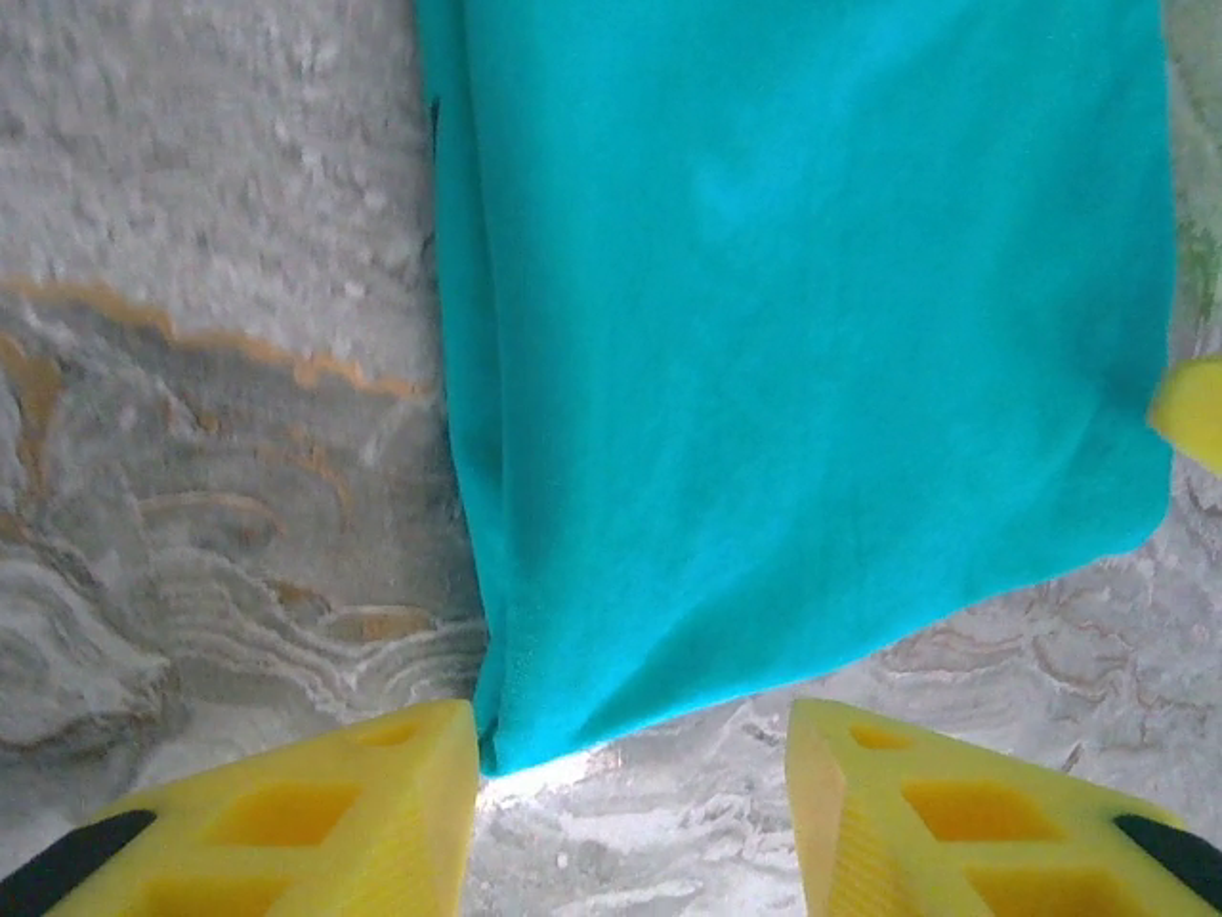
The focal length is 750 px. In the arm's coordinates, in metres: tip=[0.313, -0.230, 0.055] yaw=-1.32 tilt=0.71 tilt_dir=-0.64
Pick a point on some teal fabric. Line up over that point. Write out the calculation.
Teal fabric: pixel (808, 276)
Spot straight below the gripper: (533, 683)
Gap right in the image ≈ 0.057 m
Gap up in the image ≈ 0.069 m
Image right, in the arm's axes = (cos(yaw), sin(yaw)) = (cos(-1.32), sin(-1.32)) = (0.248, -0.969)
Image up, in the arm's axes = (-sin(yaw), cos(yaw)) = (0.969, 0.248)
Move = gap right × image right + gap up × image up = 0.057 × (0.248, -0.969) + 0.069 × (0.969, 0.248) = (0.081, -0.038) m
Goal = tip + move = (0.313, -0.230) + (0.081, -0.038) = (0.394, -0.268) m
Length of the move = √(0.081² + (-0.038)²) = 0.089 m
Already lined up (within 0.02 m)? 0.089 ≥ 0.02, so no
